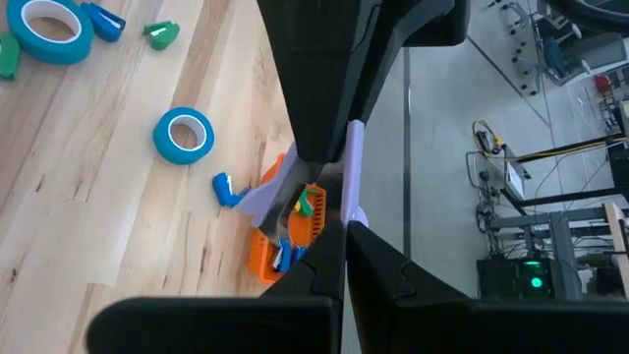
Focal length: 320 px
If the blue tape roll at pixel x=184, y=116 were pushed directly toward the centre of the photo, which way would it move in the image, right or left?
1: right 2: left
1
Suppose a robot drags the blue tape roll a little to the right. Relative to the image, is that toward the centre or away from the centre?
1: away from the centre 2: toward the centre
2
